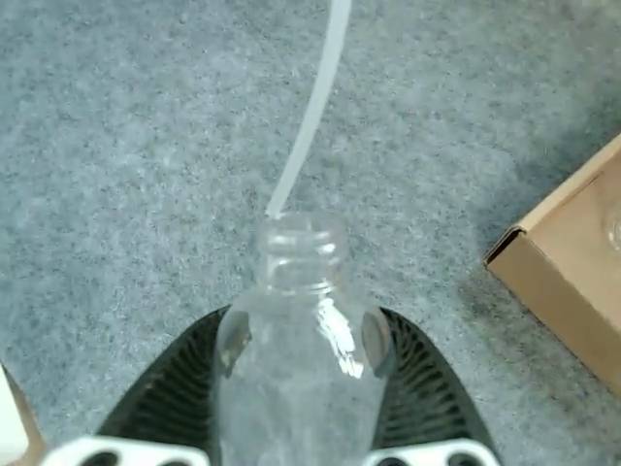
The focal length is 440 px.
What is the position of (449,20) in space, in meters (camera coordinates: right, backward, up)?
(0.089, -0.306, 0.148)

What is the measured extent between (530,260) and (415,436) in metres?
0.137

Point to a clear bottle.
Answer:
(299, 331)

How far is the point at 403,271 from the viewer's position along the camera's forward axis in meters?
0.223

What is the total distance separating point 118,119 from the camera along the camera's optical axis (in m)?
0.258

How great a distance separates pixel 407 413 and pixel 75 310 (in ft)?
0.590

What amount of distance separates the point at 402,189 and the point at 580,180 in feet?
0.280

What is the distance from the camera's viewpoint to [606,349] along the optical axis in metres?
0.185

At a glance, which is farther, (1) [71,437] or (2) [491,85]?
(2) [491,85]

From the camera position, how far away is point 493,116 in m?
0.270

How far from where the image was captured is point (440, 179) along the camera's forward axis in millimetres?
248

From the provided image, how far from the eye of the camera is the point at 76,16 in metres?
0.297

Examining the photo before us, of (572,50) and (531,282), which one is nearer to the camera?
(531,282)

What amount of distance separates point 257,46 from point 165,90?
2.65 inches

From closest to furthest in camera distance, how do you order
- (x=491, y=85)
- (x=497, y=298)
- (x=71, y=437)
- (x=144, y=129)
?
(x=71, y=437) → (x=497, y=298) → (x=144, y=129) → (x=491, y=85)

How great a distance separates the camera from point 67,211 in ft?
0.757

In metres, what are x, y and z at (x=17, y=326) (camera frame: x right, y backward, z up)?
(-0.141, -0.203, -0.043)

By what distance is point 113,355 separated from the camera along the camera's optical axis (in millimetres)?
199
